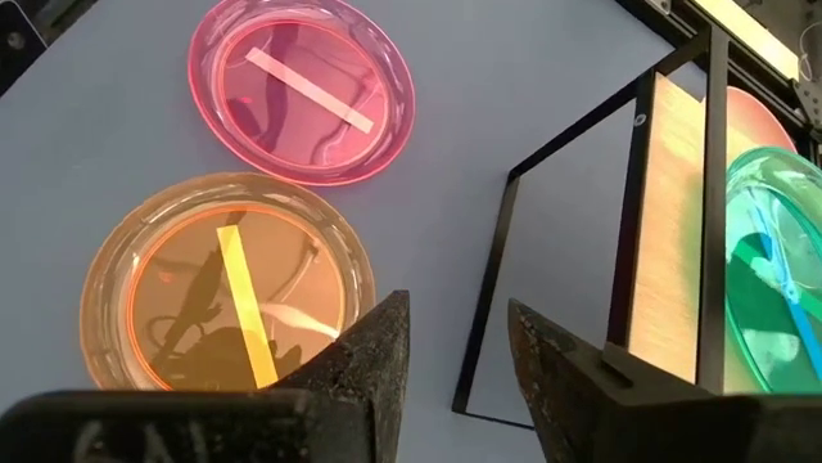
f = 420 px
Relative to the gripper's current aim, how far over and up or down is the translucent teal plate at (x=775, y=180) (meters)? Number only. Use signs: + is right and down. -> (+0.191, -0.003)
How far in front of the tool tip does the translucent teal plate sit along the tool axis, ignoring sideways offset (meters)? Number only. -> 0.130
